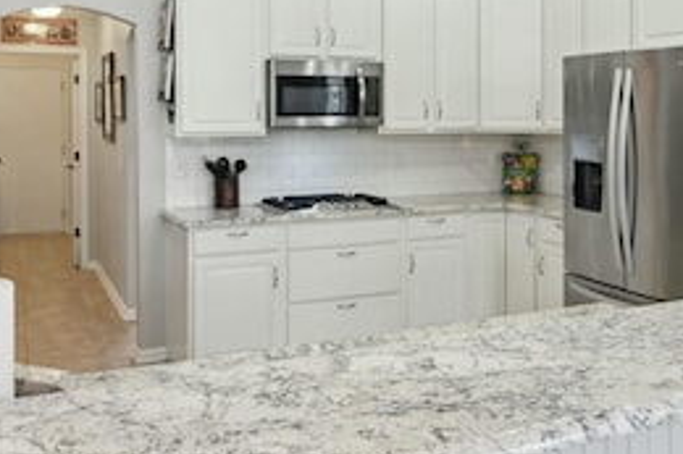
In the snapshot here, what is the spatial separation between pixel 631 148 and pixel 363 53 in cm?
169

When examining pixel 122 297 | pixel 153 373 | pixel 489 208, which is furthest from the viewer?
pixel 122 297

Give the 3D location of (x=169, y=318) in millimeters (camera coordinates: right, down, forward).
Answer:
(-939, 484, 4491)

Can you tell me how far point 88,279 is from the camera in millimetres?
7419

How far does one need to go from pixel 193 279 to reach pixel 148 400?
3.19 meters

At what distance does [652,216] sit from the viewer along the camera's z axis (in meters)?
3.62

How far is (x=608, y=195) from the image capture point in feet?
12.6

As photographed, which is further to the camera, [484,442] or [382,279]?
[382,279]

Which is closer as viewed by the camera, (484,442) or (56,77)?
(484,442)

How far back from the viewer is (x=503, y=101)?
500cm

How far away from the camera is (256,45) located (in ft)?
14.5

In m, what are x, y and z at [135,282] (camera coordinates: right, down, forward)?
(-1.22, 0.31, 4.83)

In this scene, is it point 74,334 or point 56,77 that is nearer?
point 74,334

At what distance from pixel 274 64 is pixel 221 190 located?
790 millimetres

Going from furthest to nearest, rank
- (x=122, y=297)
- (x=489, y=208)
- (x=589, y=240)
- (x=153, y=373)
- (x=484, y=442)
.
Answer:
(x=122, y=297) → (x=489, y=208) → (x=589, y=240) → (x=153, y=373) → (x=484, y=442)

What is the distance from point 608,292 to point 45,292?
4718 millimetres

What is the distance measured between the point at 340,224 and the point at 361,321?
55cm

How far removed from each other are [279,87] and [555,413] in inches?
144

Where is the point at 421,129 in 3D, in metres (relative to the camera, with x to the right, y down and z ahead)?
(0.49, -0.60, 4.90)

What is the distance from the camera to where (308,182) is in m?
5.01

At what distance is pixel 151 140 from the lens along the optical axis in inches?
182

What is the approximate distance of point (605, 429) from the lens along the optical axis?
0.98 meters

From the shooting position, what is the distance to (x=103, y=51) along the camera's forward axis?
6382 mm
